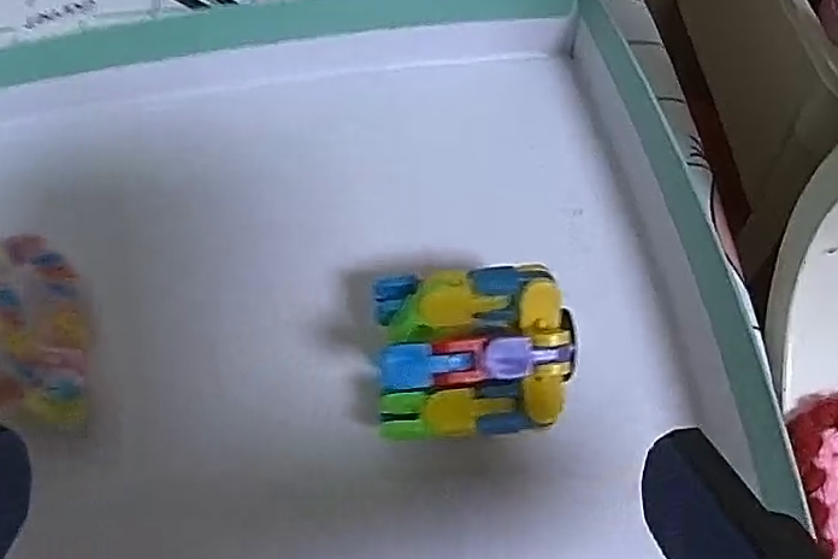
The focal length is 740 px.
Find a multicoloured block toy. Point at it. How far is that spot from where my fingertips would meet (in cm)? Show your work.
Where the fingertips would meet: pixel (336, 416), depth ≈ 12.9 cm
Multicoloured block toy: pixel (468, 352), depth ≈ 14.5 cm
Forward = object depth − fingertip depth = 14.5 − 12.9 = 1.6 cm
Right of the fingertips ≈ 2.7 cm
Down from the fingertips ≈ -0.8 cm
Straight-line distance = √(forward² + right² + down²) = √(1.6² + 2.7² + (-0.8)²) = 3.2 cm
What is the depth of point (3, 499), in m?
0.092
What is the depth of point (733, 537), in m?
0.074
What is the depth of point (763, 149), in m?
0.303
